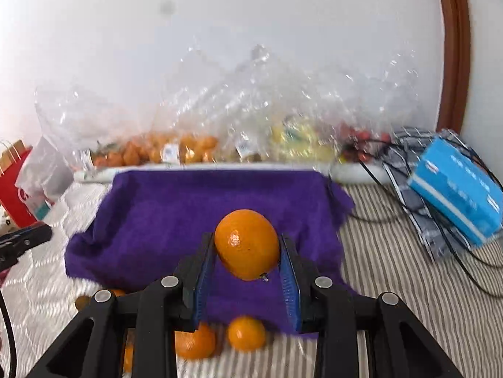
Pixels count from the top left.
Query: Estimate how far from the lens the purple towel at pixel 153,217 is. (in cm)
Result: around 32.2 cm
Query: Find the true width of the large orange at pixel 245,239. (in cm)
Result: around 3.0 cm
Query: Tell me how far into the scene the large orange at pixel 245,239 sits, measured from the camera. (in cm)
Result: around 10.3 cm
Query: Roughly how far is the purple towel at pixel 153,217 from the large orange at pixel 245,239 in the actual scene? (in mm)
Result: around 262 mm
